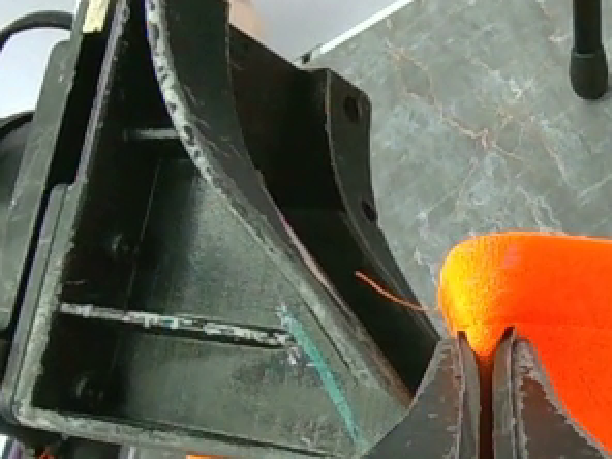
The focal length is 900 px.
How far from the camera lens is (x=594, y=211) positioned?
0.373 meters

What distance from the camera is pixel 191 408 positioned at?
0.180 metres

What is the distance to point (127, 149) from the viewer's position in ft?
0.654

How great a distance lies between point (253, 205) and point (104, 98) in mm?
42

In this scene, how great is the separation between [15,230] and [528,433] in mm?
138

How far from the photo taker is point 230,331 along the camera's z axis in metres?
0.177

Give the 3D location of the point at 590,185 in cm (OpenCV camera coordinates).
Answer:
(12.7, -2.0, 38.5)

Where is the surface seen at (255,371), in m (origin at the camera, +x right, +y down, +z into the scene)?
(-0.009, 0.027, 0.174)

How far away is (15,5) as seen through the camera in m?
0.735

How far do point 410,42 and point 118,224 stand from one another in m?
0.397

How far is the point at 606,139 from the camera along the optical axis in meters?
0.395

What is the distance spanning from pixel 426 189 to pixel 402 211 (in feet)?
0.057

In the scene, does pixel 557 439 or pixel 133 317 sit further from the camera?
pixel 133 317

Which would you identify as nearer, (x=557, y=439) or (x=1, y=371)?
(x=557, y=439)

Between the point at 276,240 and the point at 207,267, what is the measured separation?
0.020 m

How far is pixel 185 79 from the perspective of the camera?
19.1cm

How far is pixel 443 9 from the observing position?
559 mm

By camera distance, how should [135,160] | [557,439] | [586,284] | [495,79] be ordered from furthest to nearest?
[495,79], [135,160], [586,284], [557,439]

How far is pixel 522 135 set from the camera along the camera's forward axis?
435 millimetres

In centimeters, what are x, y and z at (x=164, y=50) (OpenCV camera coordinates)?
(-2.7, -3.6, 19.2)

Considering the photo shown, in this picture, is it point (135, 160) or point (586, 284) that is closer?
point (586, 284)

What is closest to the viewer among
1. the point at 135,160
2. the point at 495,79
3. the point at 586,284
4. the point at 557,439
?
the point at 557,439

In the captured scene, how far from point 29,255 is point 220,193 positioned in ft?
0.150
